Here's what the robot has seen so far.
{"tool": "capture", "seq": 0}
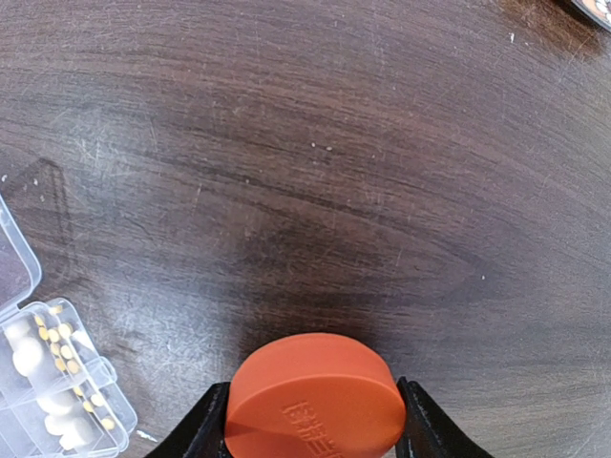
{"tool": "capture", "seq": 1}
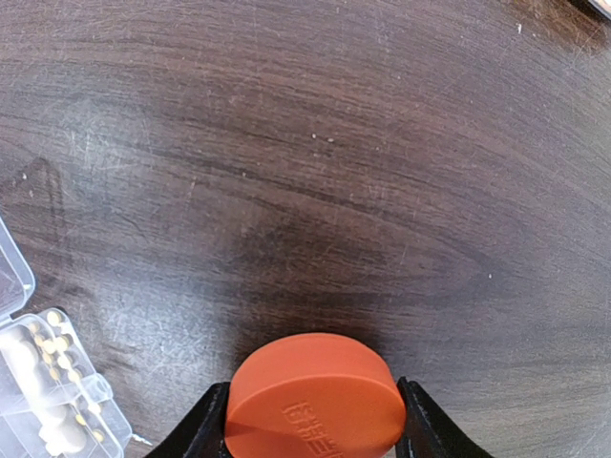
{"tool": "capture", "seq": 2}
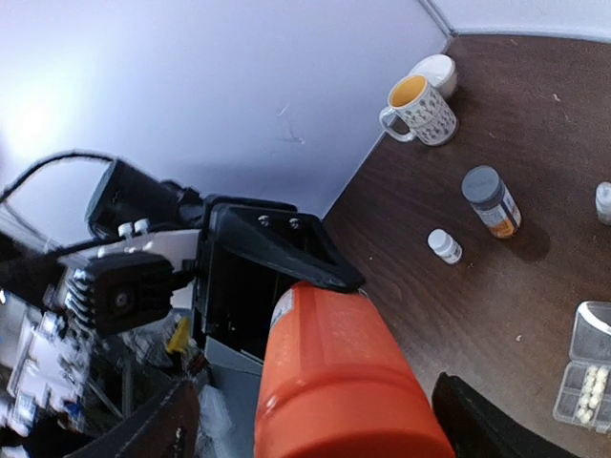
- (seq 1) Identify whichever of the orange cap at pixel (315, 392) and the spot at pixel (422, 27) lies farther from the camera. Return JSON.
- {"estimate": "spot at pixel (422, 27)"}
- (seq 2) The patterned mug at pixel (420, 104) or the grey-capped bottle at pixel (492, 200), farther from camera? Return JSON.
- {"estimate": "patterned mug"}
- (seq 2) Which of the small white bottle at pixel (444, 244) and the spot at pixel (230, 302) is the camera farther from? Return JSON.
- {"estimate": "small white bottle at pixel (444, 244)"}
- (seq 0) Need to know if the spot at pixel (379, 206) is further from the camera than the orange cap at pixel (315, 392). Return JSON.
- {"estimate": true}
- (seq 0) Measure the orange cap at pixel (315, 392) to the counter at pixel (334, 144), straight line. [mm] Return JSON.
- {"estimate_mm": 75}
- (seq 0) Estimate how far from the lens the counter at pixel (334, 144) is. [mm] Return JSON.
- {"estimate_mm": 104}
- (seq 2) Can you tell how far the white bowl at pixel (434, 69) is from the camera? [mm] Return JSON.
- {"estimate_mm": 592}
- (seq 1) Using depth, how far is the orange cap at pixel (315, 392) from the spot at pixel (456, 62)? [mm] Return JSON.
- {"estimate_mm": 116}
